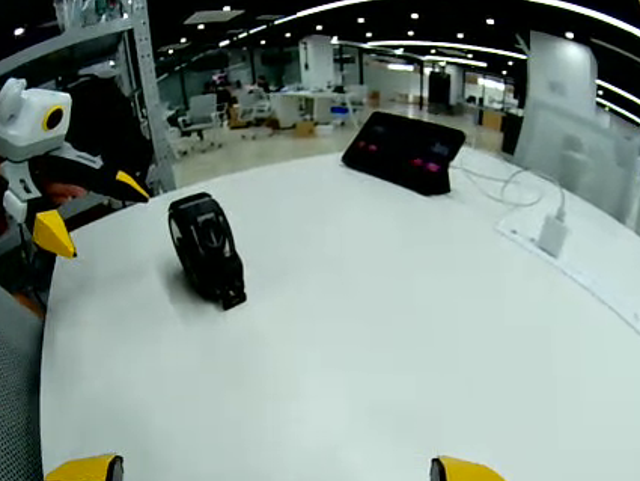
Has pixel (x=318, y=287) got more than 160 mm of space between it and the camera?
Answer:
yes
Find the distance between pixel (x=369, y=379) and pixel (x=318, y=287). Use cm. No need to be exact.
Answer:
around 11 cm
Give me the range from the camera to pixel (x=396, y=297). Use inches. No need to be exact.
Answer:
around 11 in
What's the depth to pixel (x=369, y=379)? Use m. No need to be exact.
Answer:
around 0.20 m
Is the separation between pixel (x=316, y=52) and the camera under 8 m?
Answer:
yes
